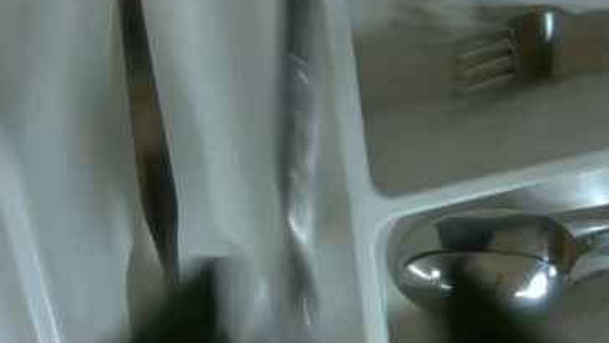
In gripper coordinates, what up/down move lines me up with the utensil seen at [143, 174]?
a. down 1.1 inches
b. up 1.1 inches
a.
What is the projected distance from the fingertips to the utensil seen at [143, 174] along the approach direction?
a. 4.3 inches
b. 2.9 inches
b.
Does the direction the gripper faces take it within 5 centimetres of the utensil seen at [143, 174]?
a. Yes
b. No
b.
